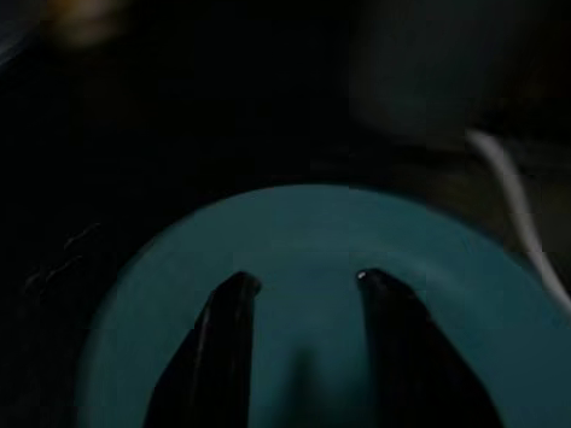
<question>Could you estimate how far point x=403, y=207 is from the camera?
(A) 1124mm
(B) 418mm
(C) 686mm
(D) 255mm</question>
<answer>(D) 255mm</answer>
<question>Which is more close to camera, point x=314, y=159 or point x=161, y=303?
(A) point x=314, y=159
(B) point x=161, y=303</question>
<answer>(B) point x=161, y=303</answer>
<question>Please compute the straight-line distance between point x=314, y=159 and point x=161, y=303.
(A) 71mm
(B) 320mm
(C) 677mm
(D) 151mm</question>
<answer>(D) 151mm</answer>
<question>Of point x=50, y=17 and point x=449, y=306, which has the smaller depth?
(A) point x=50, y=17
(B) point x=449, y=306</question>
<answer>(B) point x=449, y=306</answer>
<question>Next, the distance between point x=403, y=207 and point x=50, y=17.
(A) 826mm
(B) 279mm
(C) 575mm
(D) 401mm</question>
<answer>(B) 279mm</answer>
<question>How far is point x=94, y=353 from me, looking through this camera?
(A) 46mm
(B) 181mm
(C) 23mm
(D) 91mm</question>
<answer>(B) 181mm</answer>
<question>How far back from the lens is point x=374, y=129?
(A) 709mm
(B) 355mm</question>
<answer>(B) 355mm</answer>
